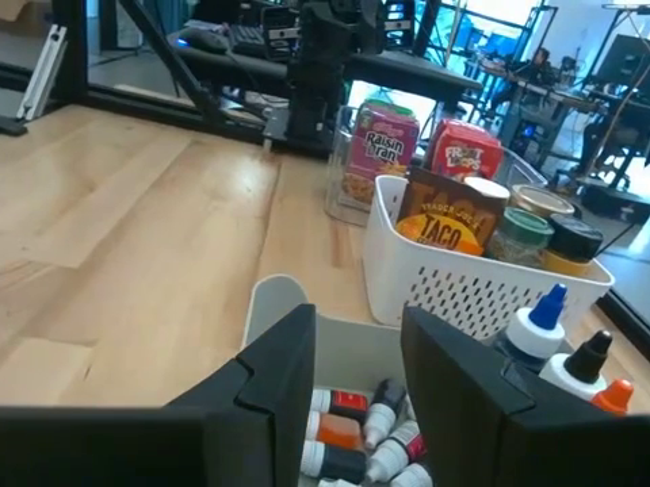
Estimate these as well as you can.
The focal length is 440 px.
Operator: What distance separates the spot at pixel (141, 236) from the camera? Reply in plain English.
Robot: Along the camera's viewing axis, the spot at pixel (141, 236) is 15.9 inches out.
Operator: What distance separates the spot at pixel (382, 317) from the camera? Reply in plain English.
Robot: Along the camera's viewing axis, the spot at pixel (382, 317) is 14.5 inches out.
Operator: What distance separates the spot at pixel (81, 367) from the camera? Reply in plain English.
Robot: Along the camera's viewing axis, the spot at pixel (81, 367) is 10.4 inches out.
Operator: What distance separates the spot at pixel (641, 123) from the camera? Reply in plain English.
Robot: Along the camera's viewing axis, the spot at pixel (641, 123) is 154.0 inches out.
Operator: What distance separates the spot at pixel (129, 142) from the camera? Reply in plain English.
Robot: Along the camera's viewing axis, the spot at pixel (129, 142) is 23.5 inches out.
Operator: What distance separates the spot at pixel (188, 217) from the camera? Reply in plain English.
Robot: Along the camera's viewing axis, the spot at pixel (188, 217) is 17.9 inches out.
